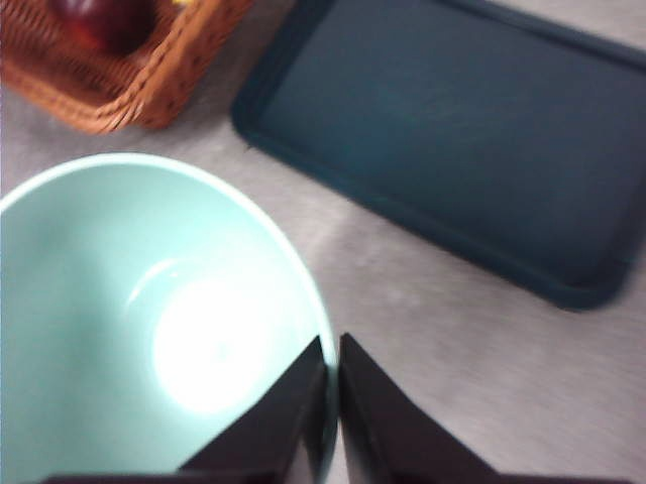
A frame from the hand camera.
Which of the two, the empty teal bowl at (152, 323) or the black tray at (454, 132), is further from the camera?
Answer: the black tray
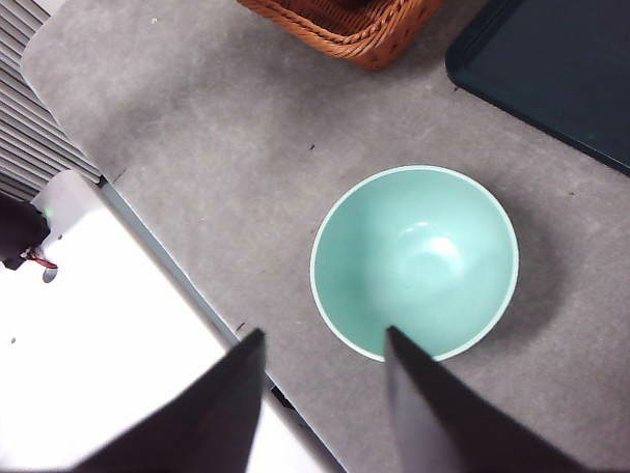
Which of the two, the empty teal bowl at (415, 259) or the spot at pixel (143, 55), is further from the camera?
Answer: the spot at pixel (143, 55)
